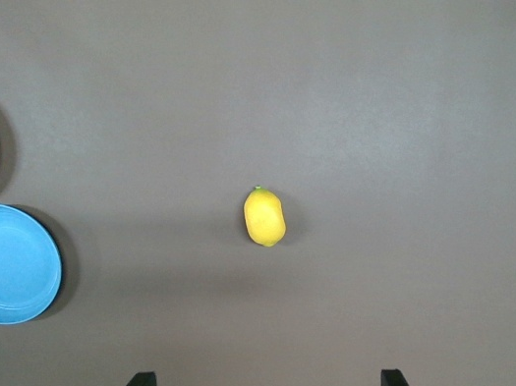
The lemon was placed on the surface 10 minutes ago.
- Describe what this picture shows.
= A yellow lemon lies on a plain grey surface, with a round blue dish partly in view at the left edge and dark gripper tips at the bottom.
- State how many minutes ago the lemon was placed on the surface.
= The lemon was placed there 10 minutes ago.
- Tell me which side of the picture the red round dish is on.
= Left side, but it's blue.
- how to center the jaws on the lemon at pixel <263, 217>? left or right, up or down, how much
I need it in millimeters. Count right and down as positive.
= (-31, -42)
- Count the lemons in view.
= Just one.
